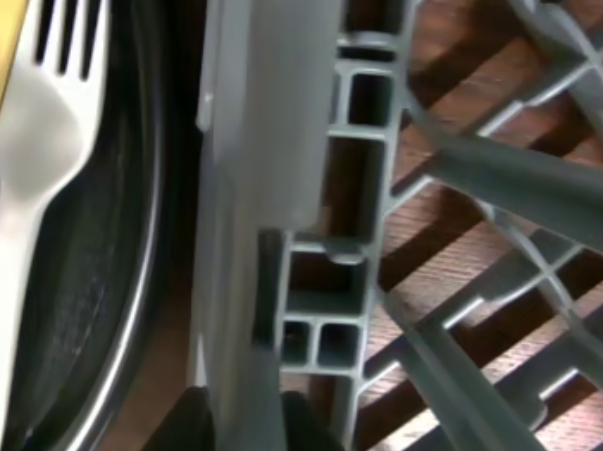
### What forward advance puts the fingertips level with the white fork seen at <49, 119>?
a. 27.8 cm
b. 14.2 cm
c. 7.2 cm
c

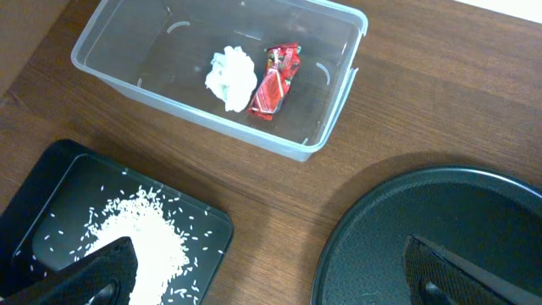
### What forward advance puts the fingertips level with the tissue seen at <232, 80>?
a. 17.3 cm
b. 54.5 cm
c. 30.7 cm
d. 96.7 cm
c

